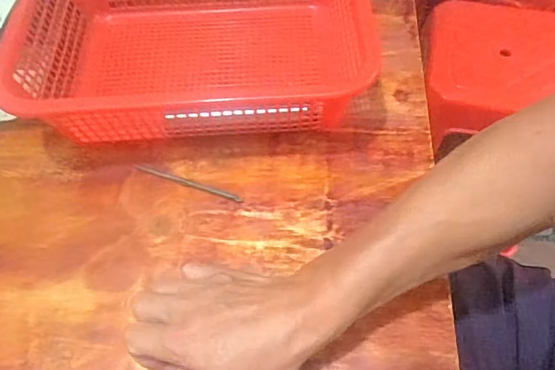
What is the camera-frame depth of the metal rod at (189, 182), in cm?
45.6
